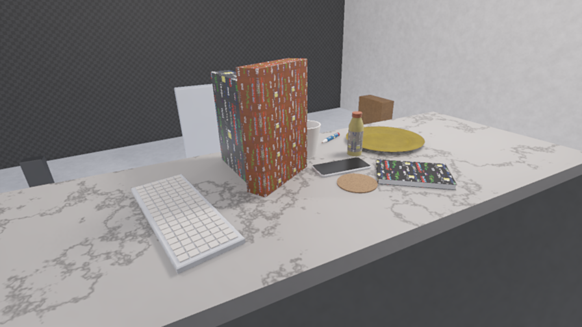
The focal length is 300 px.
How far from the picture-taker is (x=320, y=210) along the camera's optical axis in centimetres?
68.4

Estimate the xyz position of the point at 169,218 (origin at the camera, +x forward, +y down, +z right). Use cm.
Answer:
(63.9, 11.5, -25.5)

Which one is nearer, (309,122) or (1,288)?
(1,288)

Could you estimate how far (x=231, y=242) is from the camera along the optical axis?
56.8 cm

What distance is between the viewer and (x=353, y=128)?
92.4cm

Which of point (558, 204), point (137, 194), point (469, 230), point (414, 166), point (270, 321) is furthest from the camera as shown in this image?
point (414, 166)

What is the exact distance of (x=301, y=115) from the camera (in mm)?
805

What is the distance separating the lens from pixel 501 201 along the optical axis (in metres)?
0.398

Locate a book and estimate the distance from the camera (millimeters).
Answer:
(414, 174), 800 millimeters

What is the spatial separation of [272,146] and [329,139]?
1.329ft

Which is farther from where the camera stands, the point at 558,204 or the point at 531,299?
the point at 531,299

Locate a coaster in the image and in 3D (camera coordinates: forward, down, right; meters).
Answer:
(356, 183), at (0.789, 0.051, 0.171)

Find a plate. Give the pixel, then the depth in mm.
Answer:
(390,139), 1084 mm

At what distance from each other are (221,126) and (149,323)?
0.561 metres

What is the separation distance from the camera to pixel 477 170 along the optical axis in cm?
84.7

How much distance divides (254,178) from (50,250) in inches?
16.61

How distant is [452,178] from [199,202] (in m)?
0.629

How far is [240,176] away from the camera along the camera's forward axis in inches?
33.23

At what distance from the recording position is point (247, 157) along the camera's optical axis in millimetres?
723

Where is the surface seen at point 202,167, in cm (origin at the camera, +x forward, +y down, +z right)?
(91.3, 1.1, -26.4)

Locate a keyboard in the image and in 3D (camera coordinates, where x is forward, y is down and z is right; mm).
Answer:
[185, 222], at (623, 122, -216)
